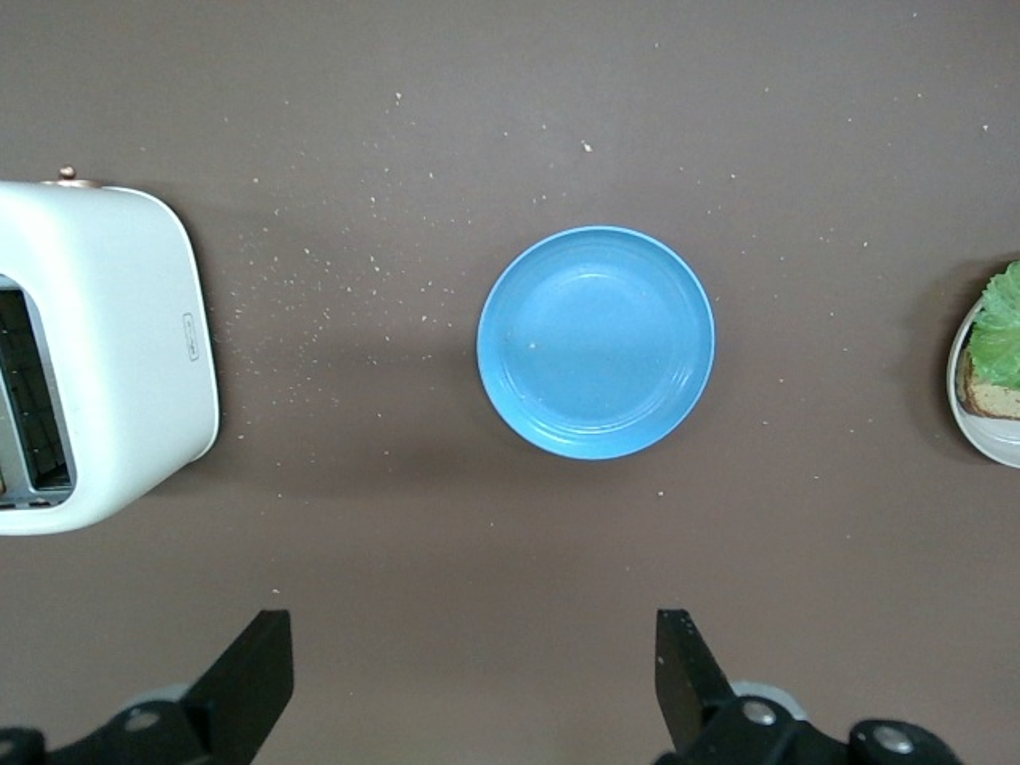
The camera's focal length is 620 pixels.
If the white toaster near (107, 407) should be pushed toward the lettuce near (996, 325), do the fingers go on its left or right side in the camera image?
left
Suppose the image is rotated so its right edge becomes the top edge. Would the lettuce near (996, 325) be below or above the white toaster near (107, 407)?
above
